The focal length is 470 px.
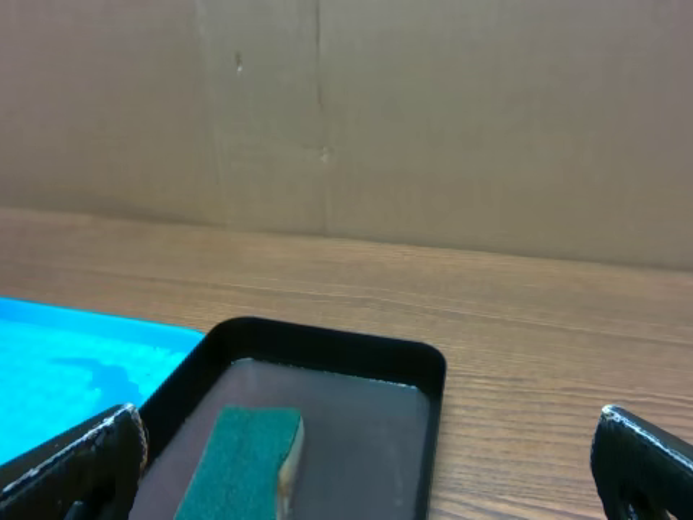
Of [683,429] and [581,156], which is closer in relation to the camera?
[683,429]

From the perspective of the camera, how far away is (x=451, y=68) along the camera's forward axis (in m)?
0.521

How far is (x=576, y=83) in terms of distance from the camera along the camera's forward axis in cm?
49.6

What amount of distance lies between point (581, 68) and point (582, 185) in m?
0.133

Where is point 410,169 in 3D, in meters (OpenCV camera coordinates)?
(0.081, -0.114, 0.587)

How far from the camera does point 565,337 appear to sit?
435 mm

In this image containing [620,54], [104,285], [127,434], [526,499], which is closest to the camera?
[127,434]

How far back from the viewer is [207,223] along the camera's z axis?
70.0 cm

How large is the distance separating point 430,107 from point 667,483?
524mm

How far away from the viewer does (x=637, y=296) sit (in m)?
0.502

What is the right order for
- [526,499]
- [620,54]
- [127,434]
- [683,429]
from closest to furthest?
[127,434] → [526,499] → [683,429] → [620,54]

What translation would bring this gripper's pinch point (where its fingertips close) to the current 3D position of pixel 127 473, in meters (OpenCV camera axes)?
(-0.046, 0.007, -0.003)

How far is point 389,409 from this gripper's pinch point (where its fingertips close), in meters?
0.266

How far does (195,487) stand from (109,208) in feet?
1.943

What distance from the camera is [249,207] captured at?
2.191 feet

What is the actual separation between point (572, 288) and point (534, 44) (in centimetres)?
27.1

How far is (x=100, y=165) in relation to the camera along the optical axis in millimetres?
703

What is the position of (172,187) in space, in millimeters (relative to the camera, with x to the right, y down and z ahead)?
(-250, -105, 685)

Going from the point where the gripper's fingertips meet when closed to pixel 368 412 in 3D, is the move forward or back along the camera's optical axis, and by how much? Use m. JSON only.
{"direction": "forward", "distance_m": 0.252}

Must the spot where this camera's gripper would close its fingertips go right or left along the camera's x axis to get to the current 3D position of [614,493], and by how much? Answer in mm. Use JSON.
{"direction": "right", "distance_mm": 46}

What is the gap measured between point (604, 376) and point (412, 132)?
339 mm

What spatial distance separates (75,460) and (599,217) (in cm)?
60.1

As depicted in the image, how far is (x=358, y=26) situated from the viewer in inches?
20.65

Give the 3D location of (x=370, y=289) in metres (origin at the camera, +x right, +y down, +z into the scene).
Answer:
(0.027, 0.033, 0.522)

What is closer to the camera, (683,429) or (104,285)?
(683,429)

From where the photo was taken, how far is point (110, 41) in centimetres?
60.6

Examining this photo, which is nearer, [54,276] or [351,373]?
[351,373]
